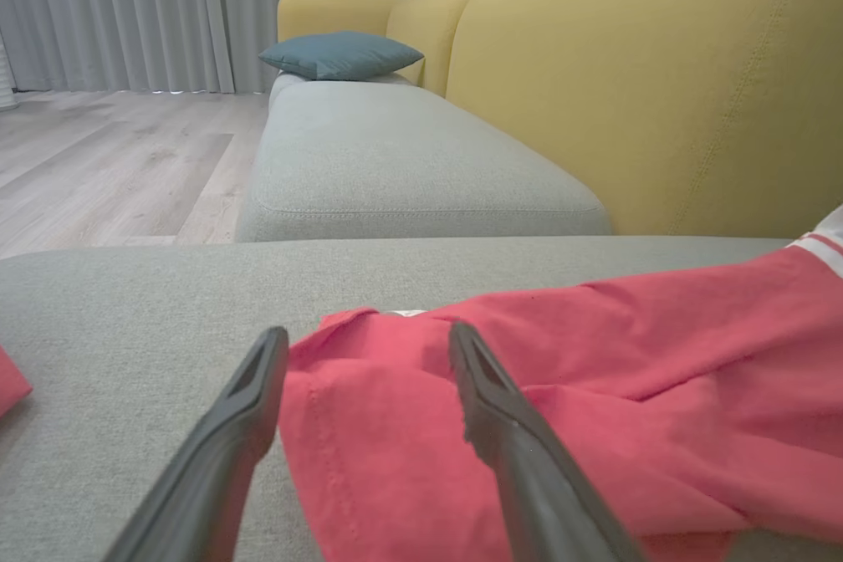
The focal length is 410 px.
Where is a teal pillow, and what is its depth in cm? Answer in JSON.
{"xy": [342, 55], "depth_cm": 145.3}
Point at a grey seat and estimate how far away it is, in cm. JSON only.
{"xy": [126, 324], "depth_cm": 26.1}
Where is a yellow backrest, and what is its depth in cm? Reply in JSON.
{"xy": [702, 93], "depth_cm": 50.6}
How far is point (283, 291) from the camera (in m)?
0.30
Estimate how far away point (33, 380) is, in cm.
21.9
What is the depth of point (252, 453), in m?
0.08
